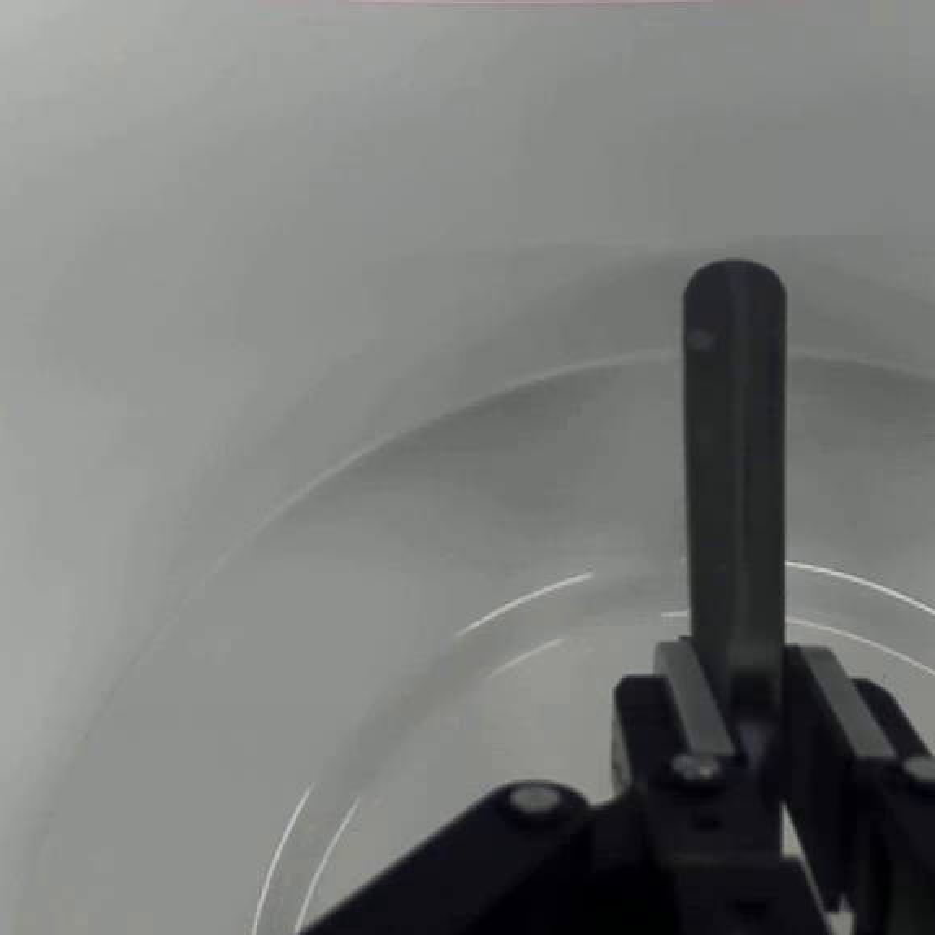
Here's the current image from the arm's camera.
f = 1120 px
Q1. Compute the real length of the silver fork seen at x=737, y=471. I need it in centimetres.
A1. 6.5

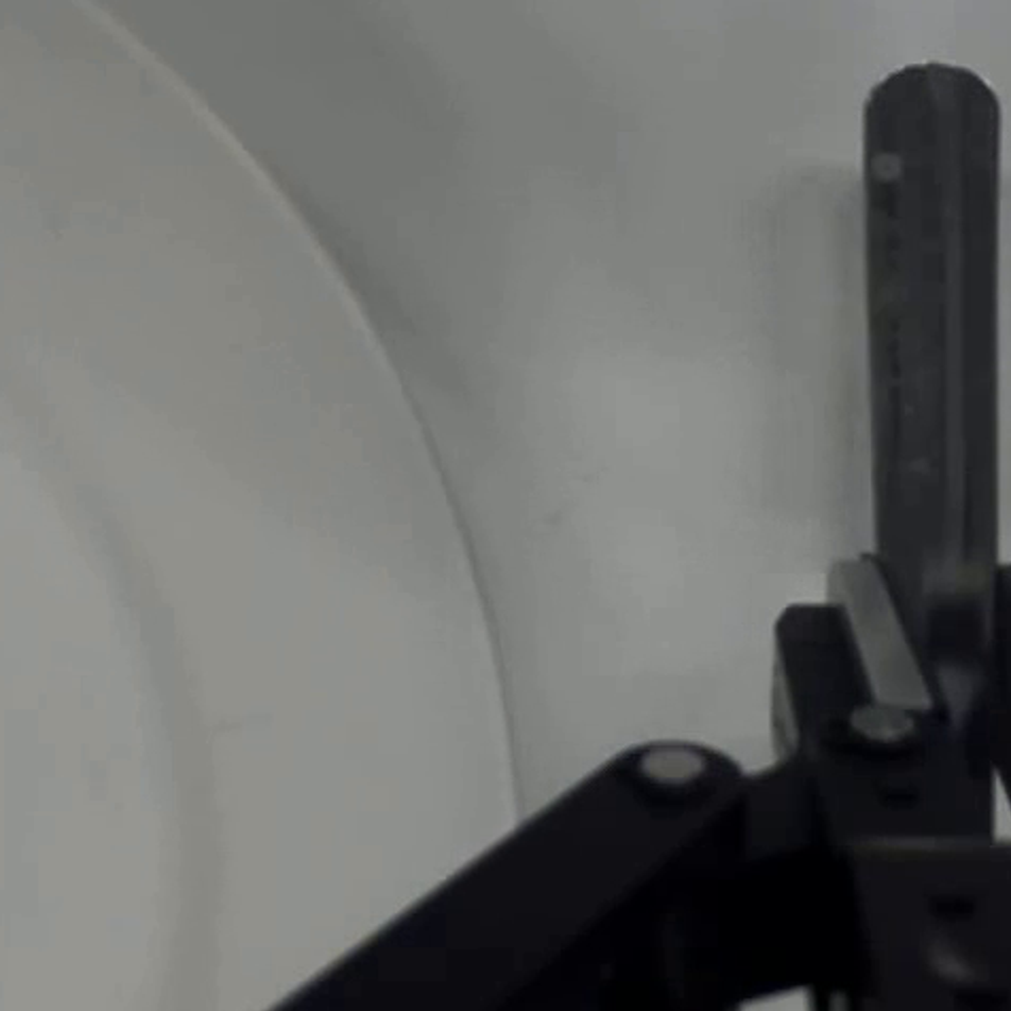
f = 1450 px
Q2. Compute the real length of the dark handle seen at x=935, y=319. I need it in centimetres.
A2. 6.5

